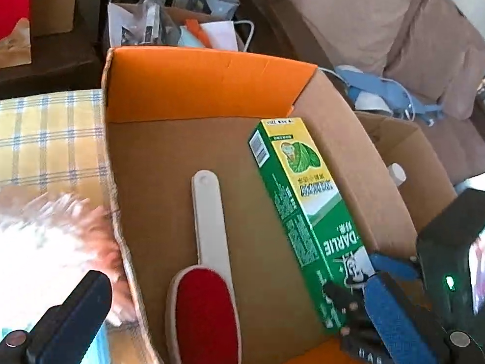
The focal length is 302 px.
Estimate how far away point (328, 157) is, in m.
0.337
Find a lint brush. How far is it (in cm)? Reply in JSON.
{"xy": [207, 304], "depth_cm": 22.4}
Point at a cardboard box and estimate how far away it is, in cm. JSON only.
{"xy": [200, 82], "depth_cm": 29.5}
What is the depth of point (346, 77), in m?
0.722
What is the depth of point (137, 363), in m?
0.199
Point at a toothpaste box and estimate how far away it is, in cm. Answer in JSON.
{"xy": [303, 215], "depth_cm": 28.0}
